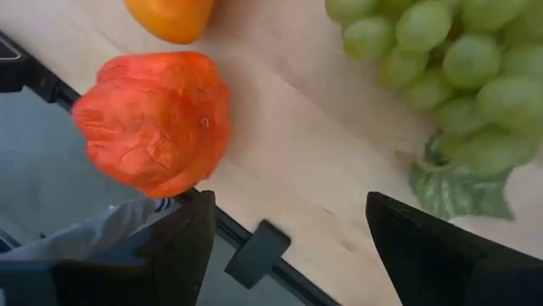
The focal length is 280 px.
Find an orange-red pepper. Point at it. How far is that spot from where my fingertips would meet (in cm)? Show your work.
Where the fingertips would meet: pixel (296, 202), depth ≈ 10.9 cm
Orange-red pepper: pixel (157, 119), depth ≈ 12.1 cm
Ahead = object depth - fingertip depth = 12.1 - 10.9 = 1.2 cm
Right of the fingertips ≈ -6.0 cm
Down from the fingertips ≈ -3.4 cm
Total distance = √(ahead² + right² + down²) = √(1.2² + (-6.0)² + (-3.4)²) = 7.0 cm
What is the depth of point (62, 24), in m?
0.20
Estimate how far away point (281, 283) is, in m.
0.21
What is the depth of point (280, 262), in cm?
20.1
